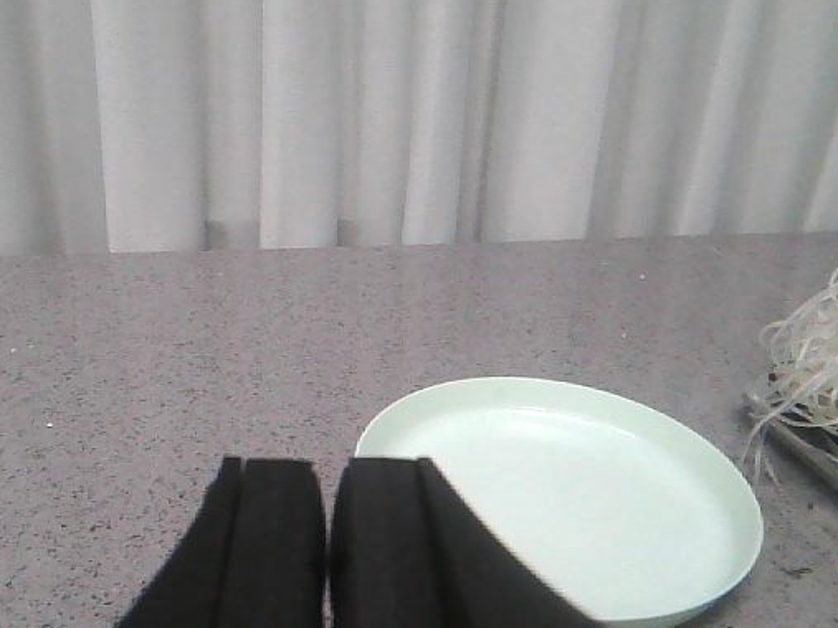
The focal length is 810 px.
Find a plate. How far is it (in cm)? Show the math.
Position in the image: (622, 509)
Opposite edges: (441, 384), (733, 587)
Apparent size = √((733 − 441)² + (587 − 384)²) = 356 px
Actual size ≈ 18.0 cm
Distance from the camera = focal length × actual size / apparent size = 810 × 18.0 / 356 = 41.0 cm
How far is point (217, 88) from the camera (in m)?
0.695
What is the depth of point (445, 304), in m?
0.616
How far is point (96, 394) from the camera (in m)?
0.492
